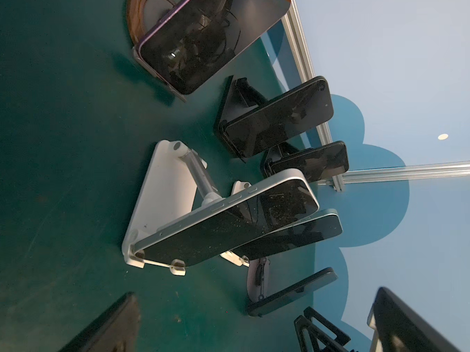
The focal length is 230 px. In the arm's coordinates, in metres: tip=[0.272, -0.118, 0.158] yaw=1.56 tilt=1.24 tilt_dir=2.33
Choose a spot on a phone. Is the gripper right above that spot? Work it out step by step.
Phone: pixel (276, 202)
Where the gripper would land: (62, 263)
Offset right in the image ~ 0.069 m
Offset up in the image ~ 0.037 m
Image right, in the arm's axes = (cos(yaw), sin(yaw)) = (cos(1.56), sin(1.56)) = (0.011, 1.000)
Image up, in the arm's axes = (-sin(yaw), cos(yaw)) = (-1.000, 0.011)
Move = offset right * image right + offset up * image up = 0.069 * (0.011, 1.000) + 0.037 * (-1.000, 0.011) = (-0.036, 0.069) m
New position = tip + move = (0.272, -0.118) + (-0.036, 0.069) = (0.236, -0.049) m
Distance to move = sqrt((-0.036)**2 + 0.069**2) = 0.078 m
Lined up (within 0.02 m)? 0.078 >= 0.02, so no
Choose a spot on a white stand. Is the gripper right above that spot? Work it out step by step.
White stand: pixel (165, 202)
Where the gripper would land: (62, 263)
Offset right in the image ~ 0.074 m
Offset up in the image ~ 0.042 m
Image right, in the arm's axes = (cos(yaw), sin(yaw)) = (cos(1.56), sin(1.56)) = (0.011, 1.000)
Image up, in the arm's axes = (-sin(yaw), cos(yaw)) = (-1.000, 0.011)
Move = offset right * image right + offset up * image up = 0.074 * (0.011, 1.000) + 0.042 * (-1.000, 0.011) = (-0.041, 0.074) m
New position = tip + move = (0.272, -0.118) + (-0.041, 0.074) = (0.231, -0.044) m
Distance to move = sqrt((-0.041)**2 + 0.074**2) = 0.085 m
Lined up (within 0.02 m)? 0.085 >= 0.02, so no
